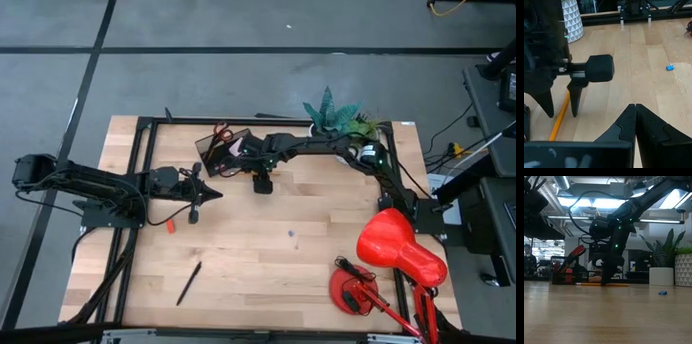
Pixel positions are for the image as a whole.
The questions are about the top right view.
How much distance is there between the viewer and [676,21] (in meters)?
0.567

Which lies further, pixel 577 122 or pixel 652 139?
pixel 577 122

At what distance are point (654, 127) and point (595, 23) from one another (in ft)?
2.076

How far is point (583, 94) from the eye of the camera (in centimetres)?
32.3

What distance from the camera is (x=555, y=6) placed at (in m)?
0.193

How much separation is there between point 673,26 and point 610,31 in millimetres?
231

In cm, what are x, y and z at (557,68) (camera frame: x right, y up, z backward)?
(-6.3, 1.9, -19.6)

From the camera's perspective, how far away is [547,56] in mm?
191

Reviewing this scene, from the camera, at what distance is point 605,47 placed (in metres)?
0.477

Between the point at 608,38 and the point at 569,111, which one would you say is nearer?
the point at 569,111

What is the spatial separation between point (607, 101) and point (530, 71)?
0.154m

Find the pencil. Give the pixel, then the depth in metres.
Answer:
[560, 118], 0.282 metres

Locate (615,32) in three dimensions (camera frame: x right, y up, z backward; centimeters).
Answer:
(3.0, 18.7, -55.6)

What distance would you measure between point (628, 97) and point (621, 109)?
34mm

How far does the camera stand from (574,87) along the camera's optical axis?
0.815 feet

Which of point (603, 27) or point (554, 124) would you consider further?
point (603, 27)

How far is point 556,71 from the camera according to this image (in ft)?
0.648

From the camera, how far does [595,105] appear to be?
29.6 cm
